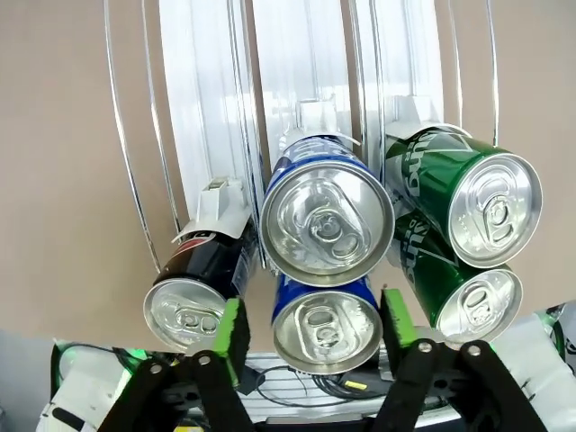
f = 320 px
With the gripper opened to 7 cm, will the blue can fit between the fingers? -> Yes
